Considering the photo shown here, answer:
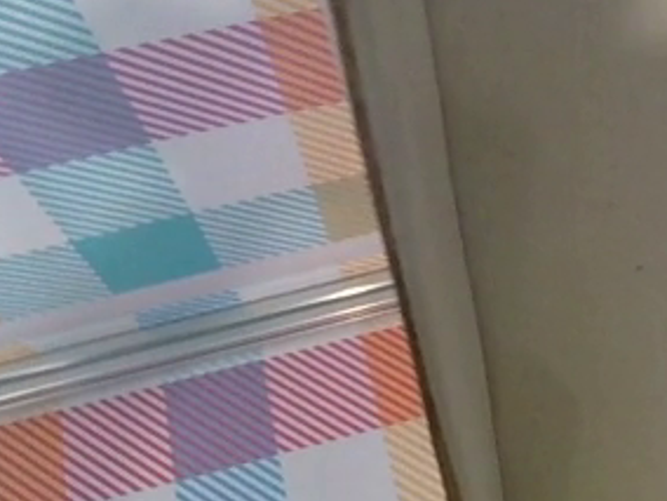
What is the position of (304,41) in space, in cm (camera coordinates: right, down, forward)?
(-1.6, -12.4, 55.8)

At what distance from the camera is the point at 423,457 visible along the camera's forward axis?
2.511 ft

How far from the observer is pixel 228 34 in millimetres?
543

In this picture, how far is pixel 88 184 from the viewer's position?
646 millimetres

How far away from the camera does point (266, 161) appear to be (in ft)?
2.152

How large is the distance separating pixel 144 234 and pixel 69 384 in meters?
0.195

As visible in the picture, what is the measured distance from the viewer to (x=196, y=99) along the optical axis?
588 mm

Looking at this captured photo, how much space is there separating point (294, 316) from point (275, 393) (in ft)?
0.224

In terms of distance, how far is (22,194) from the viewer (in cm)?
64.1

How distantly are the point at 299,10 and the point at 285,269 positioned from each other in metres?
0.297

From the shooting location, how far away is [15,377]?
833 mm

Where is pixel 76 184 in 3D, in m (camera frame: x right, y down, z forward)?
(-0.167, -0.044, 0.643)

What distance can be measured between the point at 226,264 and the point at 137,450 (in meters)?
0.179

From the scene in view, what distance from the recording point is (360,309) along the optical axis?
82.0 centimetres

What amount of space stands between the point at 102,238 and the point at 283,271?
0.509ft

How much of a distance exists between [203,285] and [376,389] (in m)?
0.170

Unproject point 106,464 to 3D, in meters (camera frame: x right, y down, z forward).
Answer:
(-0.184, 0.177, 0.806)

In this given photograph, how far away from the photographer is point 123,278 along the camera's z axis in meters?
0.756
